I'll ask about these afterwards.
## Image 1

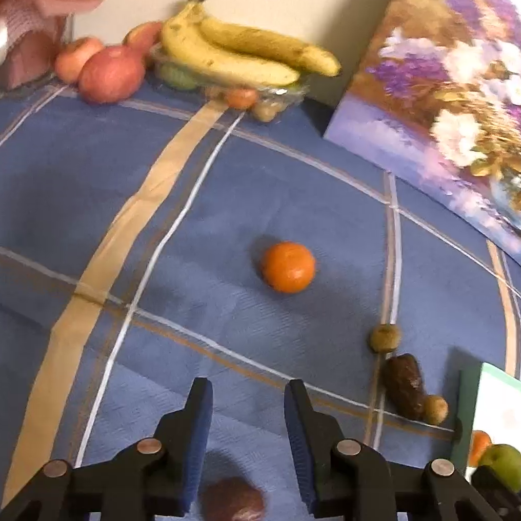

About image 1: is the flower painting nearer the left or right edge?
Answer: right
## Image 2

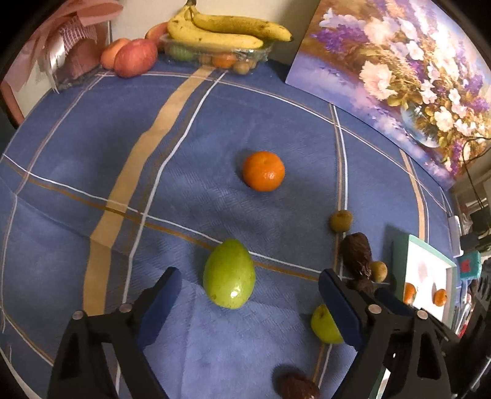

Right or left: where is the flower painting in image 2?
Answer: right
